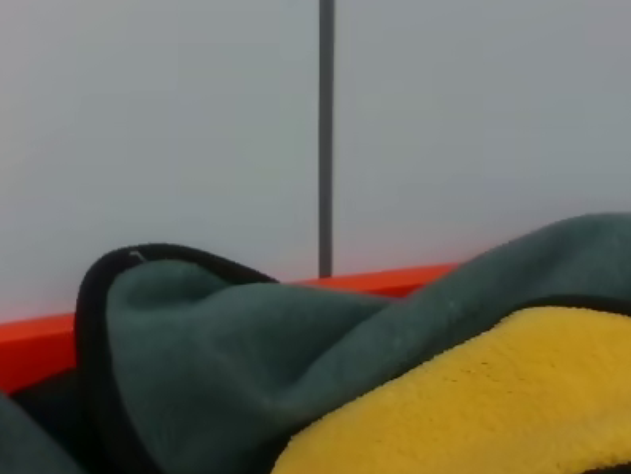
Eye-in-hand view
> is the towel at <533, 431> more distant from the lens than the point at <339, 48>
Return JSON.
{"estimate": false}
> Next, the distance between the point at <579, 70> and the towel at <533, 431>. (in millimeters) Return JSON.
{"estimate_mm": 120}
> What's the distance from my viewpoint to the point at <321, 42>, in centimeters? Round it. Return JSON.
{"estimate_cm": 30}
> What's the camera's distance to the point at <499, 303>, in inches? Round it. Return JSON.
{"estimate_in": 11}
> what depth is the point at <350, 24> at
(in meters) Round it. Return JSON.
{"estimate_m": 0.29}
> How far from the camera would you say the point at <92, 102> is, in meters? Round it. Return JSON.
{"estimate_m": 0.29}
